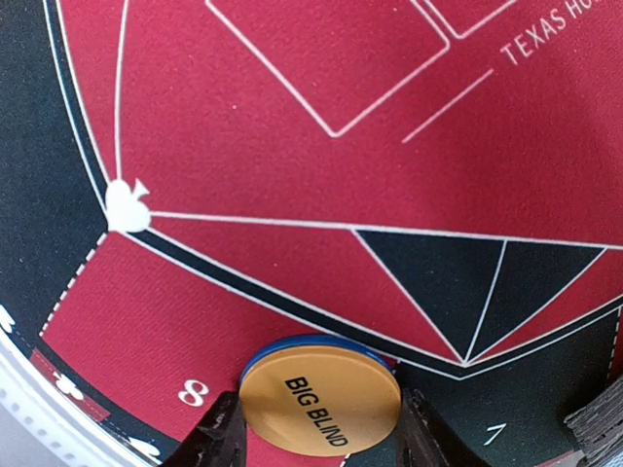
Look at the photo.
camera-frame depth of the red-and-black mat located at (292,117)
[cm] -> 6.9 cm
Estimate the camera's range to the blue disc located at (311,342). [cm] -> 8.3 cm
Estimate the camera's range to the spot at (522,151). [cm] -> 6.9 cm
